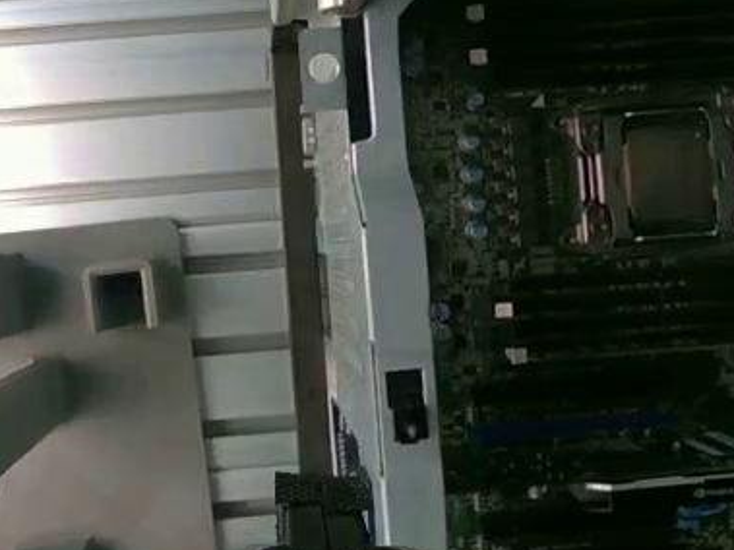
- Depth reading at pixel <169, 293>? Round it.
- 0.36 metres.
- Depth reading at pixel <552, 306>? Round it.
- 0.37 metres.
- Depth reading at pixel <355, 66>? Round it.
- 0.22 metres.
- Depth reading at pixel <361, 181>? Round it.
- 0.22 metres.
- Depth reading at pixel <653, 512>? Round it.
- 0.38 metres.
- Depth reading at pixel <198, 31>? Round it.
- 0.36 metres.
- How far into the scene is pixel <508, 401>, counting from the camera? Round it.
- 0.37 metres.
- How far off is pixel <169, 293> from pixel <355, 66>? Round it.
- 0.18 metres.
